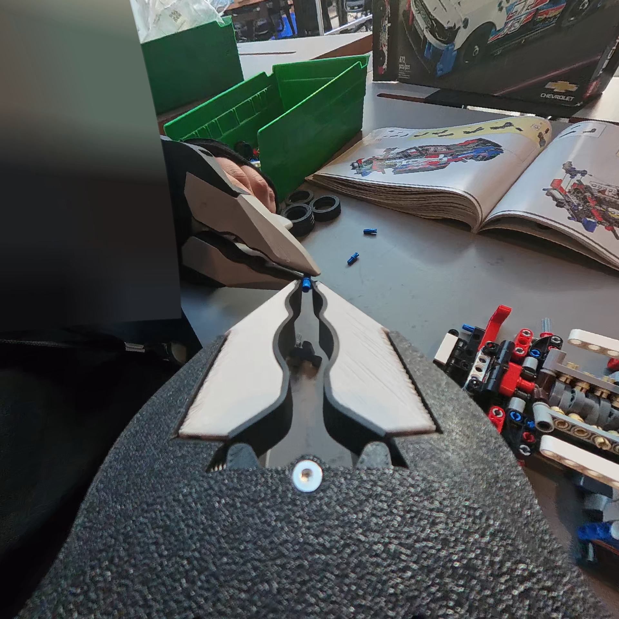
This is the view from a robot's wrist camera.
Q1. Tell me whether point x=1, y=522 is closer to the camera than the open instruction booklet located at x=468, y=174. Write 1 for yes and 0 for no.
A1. 1

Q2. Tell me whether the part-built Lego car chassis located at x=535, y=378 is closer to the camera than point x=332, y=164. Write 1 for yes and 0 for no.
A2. 1

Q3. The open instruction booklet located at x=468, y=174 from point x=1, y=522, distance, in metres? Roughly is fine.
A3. 0.44 metres

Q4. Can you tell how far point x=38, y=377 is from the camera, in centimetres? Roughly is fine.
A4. 18 centimetres

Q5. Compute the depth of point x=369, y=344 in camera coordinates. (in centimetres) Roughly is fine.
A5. 9 centimetres

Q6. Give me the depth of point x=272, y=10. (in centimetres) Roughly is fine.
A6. 254 centimetres

